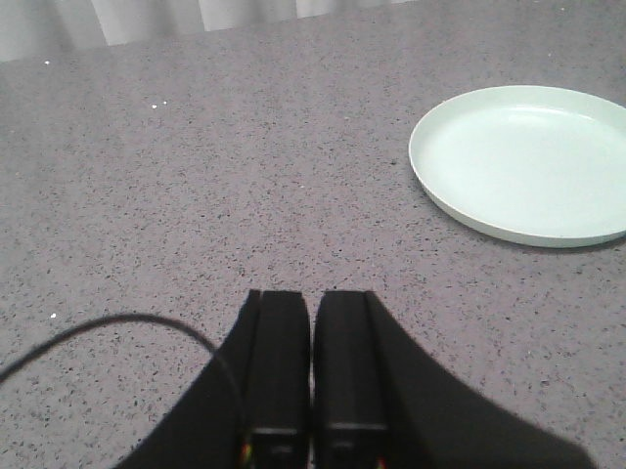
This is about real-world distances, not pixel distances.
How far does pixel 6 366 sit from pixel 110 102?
0.33 meters

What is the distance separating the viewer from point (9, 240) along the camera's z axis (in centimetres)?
38.1

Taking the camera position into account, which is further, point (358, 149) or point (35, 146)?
point (35, 146)

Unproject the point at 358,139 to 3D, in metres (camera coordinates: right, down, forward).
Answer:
(0.040, -0.066, 0.431)

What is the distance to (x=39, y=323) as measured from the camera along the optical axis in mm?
317

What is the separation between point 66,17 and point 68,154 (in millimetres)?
297

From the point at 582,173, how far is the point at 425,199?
11.7cm

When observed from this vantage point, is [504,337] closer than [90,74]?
Yes

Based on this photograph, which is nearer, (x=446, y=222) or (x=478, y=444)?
(x=478, y=444)

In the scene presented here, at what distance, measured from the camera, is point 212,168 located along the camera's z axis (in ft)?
1.38

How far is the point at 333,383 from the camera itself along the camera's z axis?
83mm

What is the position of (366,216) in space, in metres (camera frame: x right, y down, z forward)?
(0.039, 0.003, 0.357)

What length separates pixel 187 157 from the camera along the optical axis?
43.9 cm

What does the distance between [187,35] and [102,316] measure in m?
0.45

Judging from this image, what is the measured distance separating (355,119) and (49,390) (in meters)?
0.32

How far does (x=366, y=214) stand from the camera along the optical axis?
1.176ft

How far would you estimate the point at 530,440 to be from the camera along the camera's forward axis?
0.06 metres

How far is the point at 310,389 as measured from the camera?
8.9 centimetres

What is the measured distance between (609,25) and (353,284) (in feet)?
1.49

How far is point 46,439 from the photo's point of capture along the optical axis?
0.26m

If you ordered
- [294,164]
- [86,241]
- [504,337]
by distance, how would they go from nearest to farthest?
1. [504,337]
2. [86,241]
3. [294,164]

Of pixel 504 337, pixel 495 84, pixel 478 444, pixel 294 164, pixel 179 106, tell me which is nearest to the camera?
pixel 478 444

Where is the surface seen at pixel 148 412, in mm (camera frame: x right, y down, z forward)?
(-91, 109, 264)
